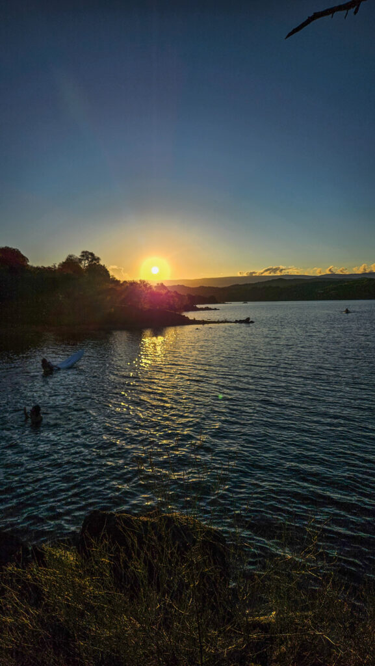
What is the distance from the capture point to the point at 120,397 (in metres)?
27.0

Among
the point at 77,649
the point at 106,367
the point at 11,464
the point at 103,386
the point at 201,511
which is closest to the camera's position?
the point at 77,649

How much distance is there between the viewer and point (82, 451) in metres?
17.0

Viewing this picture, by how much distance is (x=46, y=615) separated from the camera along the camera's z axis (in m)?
5.85

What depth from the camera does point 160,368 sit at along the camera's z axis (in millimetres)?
39250

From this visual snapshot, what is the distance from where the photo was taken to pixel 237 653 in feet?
16.9

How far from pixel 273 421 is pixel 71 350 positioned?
125ft

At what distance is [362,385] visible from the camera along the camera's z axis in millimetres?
28391

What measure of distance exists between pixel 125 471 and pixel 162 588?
10.1 metres

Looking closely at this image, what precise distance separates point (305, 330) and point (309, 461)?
6539 cm

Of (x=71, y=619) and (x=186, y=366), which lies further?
(x=186, y=366)

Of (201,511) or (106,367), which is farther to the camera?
(106,367)

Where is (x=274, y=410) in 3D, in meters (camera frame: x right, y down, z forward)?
(5.98, 5.33, 22.70)

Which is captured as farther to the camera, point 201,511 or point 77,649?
point 201,511

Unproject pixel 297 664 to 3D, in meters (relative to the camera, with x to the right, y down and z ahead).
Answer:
(1.73, 5.21, 5.21)

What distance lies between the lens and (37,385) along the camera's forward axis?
101 ft

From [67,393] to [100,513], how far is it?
2081 cm

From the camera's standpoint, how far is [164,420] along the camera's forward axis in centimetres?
2152

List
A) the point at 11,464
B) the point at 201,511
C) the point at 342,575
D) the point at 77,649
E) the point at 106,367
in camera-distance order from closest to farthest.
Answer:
the point at 77,649, the point at 342,575, the point at 201,511, the point at 11,464, the point at 106,367

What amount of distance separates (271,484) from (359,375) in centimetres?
2263

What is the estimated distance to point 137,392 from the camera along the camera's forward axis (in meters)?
28.6

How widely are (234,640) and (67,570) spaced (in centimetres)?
330

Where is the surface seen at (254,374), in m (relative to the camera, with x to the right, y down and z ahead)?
(6.95, 4.29, 34.34)
